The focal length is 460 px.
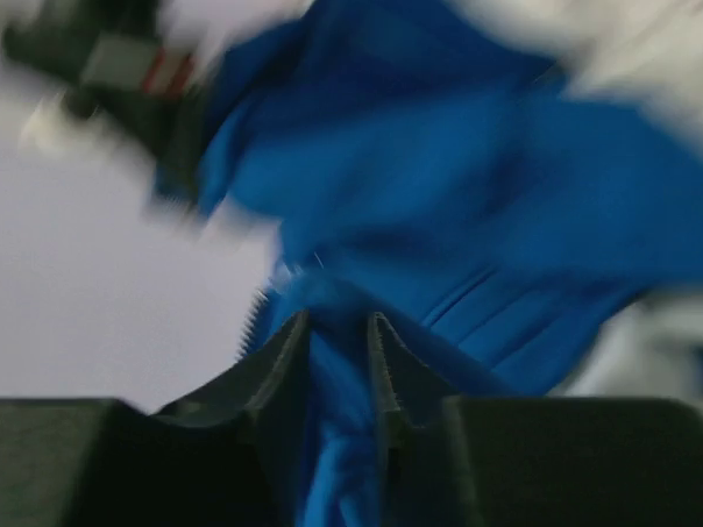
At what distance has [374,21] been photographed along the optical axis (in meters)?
0.27

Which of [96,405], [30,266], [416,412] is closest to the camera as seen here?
[96,405]

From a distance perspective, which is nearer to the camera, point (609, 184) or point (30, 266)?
point (609, 184)

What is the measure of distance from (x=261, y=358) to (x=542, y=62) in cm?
28.6

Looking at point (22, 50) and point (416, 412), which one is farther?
point (22, 50)

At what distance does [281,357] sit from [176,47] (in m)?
0.22

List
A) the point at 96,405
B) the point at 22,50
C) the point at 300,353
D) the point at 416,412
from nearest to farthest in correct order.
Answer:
the point at 96,405
the point at 416,412
the point at 300,353
the point at 22,50

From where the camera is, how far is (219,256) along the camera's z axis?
704 millimetres

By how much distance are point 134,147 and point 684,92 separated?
0.31m

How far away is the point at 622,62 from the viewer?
27.2cm

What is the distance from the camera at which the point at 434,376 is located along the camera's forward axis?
9.2cm

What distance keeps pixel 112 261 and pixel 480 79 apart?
0.54 meters

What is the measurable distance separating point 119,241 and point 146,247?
35mm

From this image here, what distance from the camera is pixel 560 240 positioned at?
23.2 centimetres

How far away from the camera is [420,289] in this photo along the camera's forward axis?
258mm

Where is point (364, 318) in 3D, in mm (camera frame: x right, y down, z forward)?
(4, 17, 145)

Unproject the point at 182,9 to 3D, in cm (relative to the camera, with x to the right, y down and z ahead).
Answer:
(-29.7, -44.5, 80.0)

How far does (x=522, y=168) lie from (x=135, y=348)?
552 millimetres

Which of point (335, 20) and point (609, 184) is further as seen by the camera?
point (335, 20)

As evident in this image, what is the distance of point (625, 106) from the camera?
0.742ft

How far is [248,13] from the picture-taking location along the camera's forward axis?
80.1 centimetres

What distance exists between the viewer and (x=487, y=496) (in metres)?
0.03

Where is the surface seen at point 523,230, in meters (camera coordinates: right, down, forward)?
(0.091, -0.017, 0.239)
